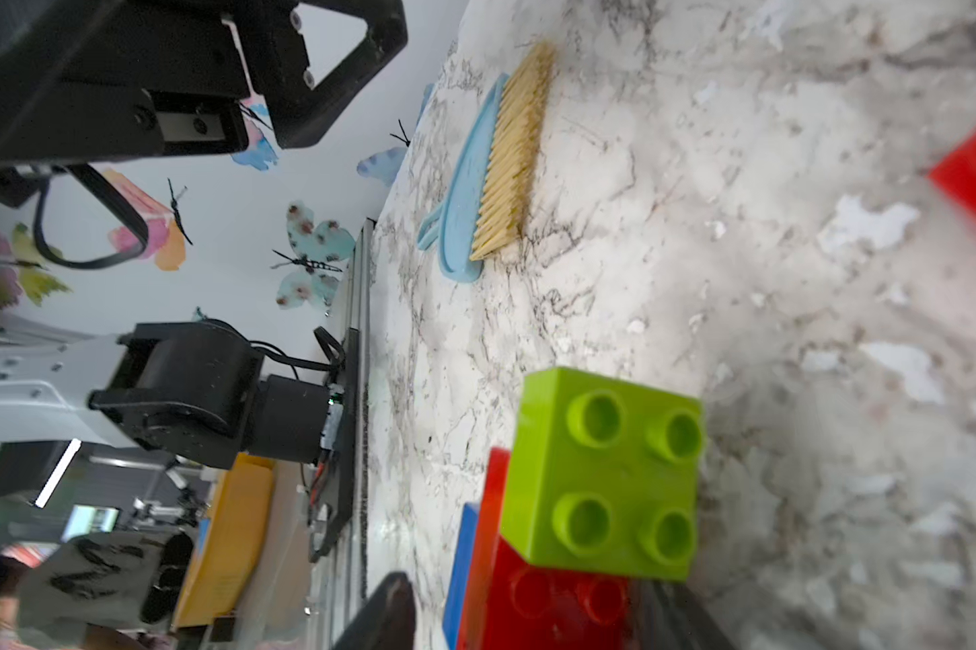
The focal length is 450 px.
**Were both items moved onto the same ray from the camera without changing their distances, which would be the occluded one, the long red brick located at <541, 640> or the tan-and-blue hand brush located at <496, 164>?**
the tan-and-blue hand brush

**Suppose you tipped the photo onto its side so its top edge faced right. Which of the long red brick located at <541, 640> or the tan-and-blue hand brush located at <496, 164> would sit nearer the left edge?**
the long red brick

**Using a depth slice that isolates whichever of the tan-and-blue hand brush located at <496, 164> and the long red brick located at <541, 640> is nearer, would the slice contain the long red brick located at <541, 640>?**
yes

